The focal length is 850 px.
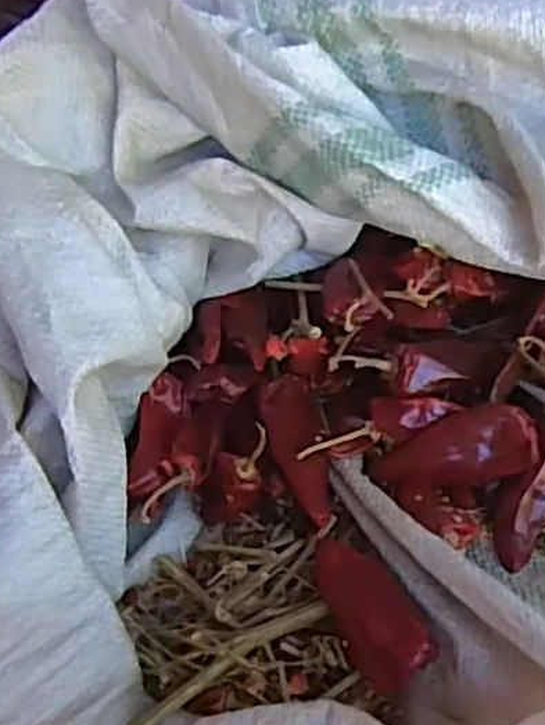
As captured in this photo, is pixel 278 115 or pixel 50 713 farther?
pixel 278 115

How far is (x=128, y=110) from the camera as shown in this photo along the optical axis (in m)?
0.425

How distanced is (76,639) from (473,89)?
31.8 cm

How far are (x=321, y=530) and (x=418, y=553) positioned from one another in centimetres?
6.1

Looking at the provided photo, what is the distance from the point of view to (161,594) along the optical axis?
0.432 meters

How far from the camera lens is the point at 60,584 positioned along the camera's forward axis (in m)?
0.368

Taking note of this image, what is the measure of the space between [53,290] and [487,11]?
9.17 inches

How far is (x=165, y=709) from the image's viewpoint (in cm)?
36.1

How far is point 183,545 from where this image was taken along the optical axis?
44.5cm

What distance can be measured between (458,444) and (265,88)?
197 millimetres

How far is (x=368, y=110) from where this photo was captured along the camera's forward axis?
0.433m

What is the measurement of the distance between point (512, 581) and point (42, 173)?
0.285 meters

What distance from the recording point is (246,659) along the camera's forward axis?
0.380 m

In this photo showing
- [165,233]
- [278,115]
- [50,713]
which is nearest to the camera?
[50,713]

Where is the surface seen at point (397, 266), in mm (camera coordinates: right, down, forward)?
(71, -53, 485)

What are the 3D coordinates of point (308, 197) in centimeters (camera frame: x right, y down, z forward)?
(1.9, -8.5, 45.4)

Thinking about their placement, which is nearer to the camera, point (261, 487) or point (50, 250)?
point (50, 250)

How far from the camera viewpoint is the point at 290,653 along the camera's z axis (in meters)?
0.384

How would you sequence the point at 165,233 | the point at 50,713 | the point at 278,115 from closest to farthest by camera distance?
the point at 50,713
the point at 278,115
the point at 165,233

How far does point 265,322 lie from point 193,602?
0.519ft

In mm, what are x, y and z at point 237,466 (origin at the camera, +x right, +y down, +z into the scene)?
(-18, 54, 430)

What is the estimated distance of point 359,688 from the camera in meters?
0.379

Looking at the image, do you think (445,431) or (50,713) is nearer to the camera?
(50,713)
